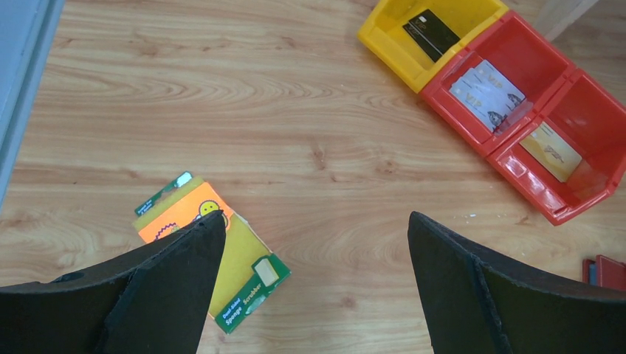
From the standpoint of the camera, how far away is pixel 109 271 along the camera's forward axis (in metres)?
0.078

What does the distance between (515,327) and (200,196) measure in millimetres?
261

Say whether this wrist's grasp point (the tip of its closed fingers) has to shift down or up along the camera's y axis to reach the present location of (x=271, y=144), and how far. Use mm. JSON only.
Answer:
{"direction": "up", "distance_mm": 61}

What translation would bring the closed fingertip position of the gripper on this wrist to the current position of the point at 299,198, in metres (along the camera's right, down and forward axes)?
(-0.021, 0.004, 0.221)

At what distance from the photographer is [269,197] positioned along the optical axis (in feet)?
1.195

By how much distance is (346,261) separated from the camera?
35.5cm

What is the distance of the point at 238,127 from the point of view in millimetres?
387

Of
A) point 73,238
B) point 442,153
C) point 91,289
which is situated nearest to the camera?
point 91,289

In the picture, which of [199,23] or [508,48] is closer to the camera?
[199,23]

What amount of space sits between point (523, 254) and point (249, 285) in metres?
0.344

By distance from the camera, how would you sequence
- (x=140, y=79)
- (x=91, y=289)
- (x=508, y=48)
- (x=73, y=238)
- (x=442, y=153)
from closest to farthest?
1. (x=91, y=289)
2. (x=73, y=238)
3. (x=140, y=79)
4. (x=442, y=153)
5. (x=508, y=48)

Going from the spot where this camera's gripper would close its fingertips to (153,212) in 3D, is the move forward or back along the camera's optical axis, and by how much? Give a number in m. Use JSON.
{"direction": "forward", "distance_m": 0.122}

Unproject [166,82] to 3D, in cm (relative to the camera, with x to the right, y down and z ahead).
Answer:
(-18.8, -12.1, 39.1)

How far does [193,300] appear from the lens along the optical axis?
0.362 ft

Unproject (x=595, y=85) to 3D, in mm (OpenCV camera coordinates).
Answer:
(368, -126, 419)

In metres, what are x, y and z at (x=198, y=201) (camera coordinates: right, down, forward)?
(-0.106, 0.019, 0.281)

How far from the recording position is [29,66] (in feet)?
1.217

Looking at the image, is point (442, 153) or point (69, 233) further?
point (442, 153)

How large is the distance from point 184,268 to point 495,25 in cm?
49.1

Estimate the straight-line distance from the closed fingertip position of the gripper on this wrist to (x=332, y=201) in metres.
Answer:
0.228

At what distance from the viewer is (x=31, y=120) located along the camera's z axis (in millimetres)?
344

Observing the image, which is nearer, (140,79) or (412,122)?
(140,79)

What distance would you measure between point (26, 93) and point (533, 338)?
19.60 inches

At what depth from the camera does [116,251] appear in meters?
0.315

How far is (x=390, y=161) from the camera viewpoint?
1.347ft

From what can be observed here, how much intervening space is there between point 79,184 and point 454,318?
375 millimetres

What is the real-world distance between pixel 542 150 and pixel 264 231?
412 millimetres
